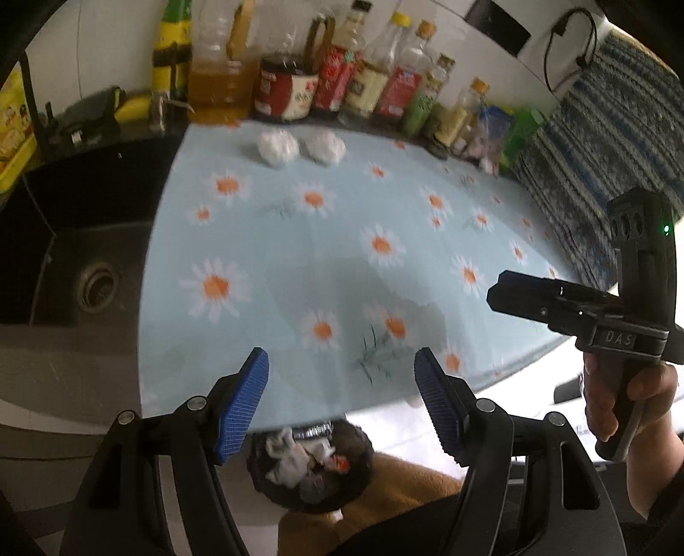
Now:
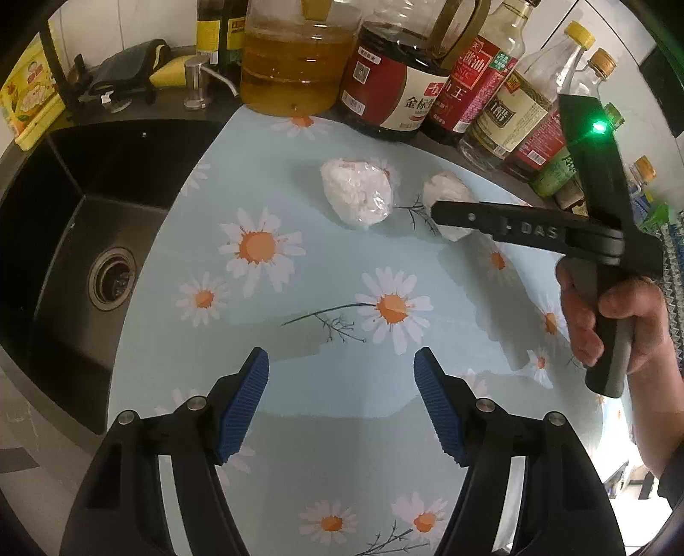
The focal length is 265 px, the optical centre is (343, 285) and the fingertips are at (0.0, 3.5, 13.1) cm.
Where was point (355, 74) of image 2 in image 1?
[261, 88]
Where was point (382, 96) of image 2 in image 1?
[280, 99]
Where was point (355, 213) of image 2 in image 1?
[280, 157]
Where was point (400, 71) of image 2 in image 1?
[288, 80]
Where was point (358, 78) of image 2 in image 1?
[264, 90]
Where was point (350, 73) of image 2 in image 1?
[258, 88]
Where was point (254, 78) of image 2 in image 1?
[198, 102]
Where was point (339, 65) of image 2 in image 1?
[250, 85]
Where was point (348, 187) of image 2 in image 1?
[274, 141]
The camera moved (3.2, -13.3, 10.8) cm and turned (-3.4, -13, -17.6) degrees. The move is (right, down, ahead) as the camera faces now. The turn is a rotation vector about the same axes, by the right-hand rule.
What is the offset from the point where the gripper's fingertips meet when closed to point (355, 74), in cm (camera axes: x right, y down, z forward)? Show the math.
Match in image 1: (261, 88)
Lens distortion: too large to triangulate
Estimated depth ~ 19.5 cm
Right of the camera ~ 1.1 cm
Down from the camera ~ -20.4 cm
From the fingertips = (right, down, depth) - fingertips = (1.1, -20.4, 19.5) - (0.0, 3.5, 13.1) = (1.1, -23.9, 6.4) cm
Between the fingers? no
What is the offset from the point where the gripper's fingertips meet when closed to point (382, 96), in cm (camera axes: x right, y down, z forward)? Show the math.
Match in image 1: (280, 99)
Lens distortion: too large to triangulate
Estimated depth ~ 19.9 cm
Right of the camera ~ 3.7 cm
Down from the camera ~ -17.8 cm
From the fingertips = (right, down, depth) - fingertips = (3.7, -17.8, 19.9) - (0.0, 3.5, 13.1) = (3.7, -21.3, 6.8) cm
Between the fingers? no
